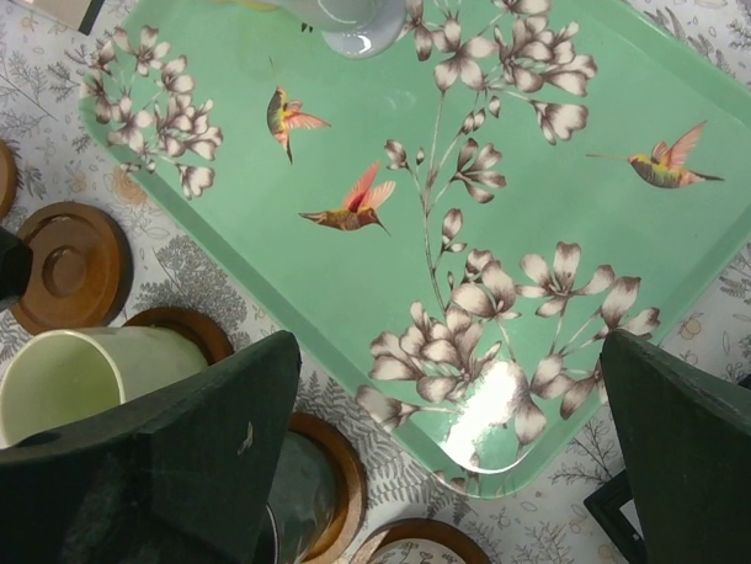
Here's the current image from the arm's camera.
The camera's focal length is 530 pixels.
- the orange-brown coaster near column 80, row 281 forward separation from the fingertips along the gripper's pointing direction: 17.8 cm.
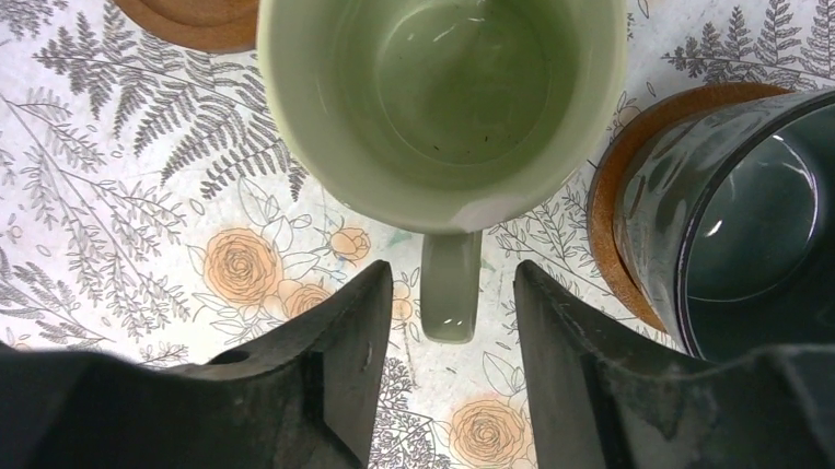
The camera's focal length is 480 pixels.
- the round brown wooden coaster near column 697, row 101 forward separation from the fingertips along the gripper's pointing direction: 7.3 cm.
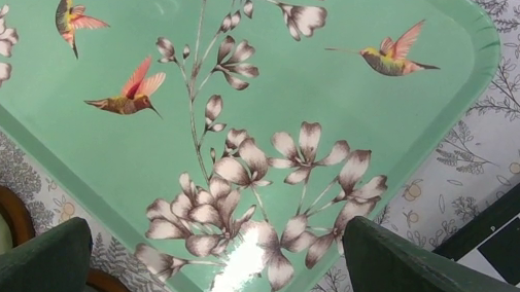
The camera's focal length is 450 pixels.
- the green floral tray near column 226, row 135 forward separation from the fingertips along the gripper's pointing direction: 17.0 cm.
